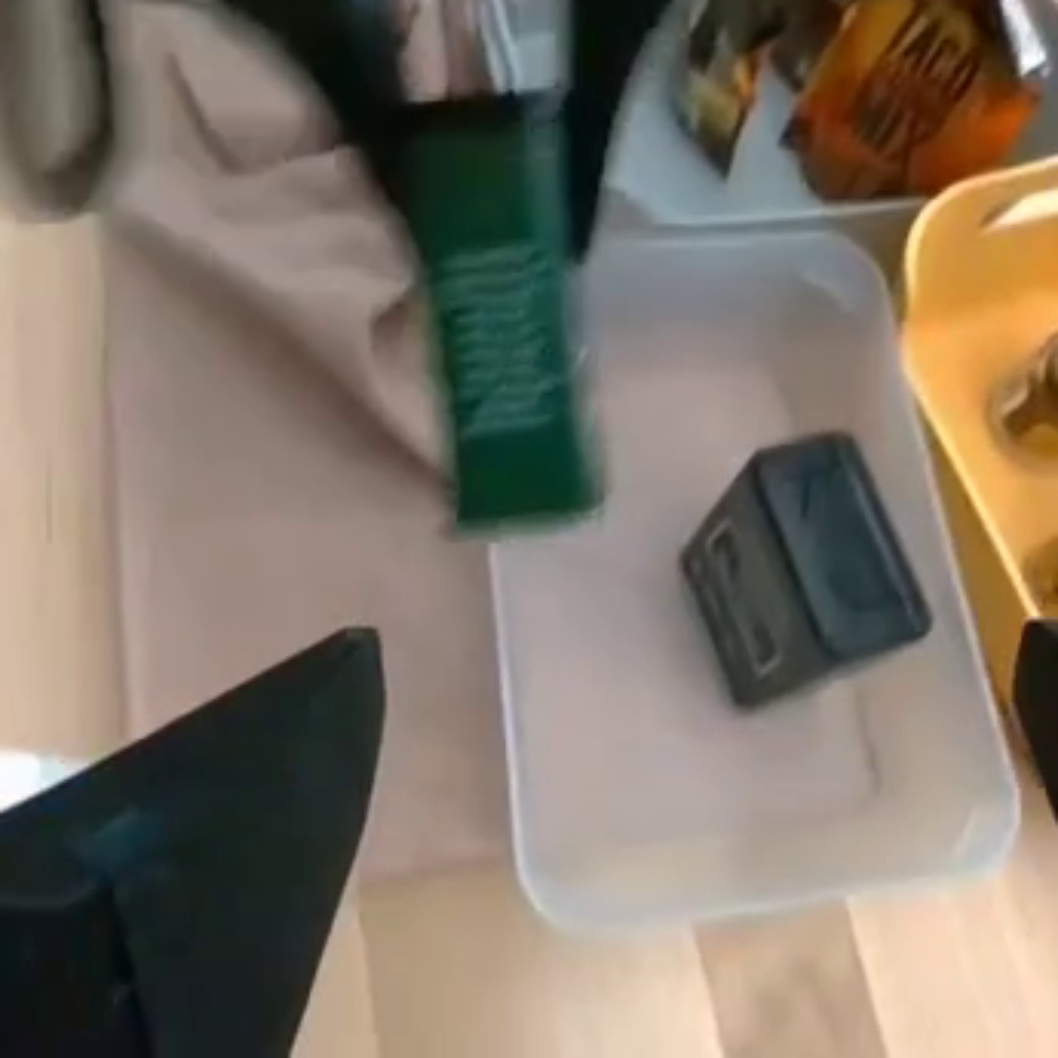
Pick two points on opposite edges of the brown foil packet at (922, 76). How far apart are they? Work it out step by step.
Real span ≈ 7.4 cm
Endpoints: (811, 76), (1035, 76)
Span in the image = 1035 − 811 = 224 px
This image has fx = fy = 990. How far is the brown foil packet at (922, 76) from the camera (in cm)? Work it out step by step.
Distance = focal length × real span ÷ span in the image = 990 × 7.4 ÷ 224 = 32.7 cm
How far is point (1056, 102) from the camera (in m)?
0.34
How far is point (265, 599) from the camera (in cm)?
30.1
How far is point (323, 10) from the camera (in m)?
0.15
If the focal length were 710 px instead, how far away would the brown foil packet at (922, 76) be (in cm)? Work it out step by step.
Distance = focal length × real span ÷ span in the image = 710 × 7.4 ÷ 224 = 23.5 cm
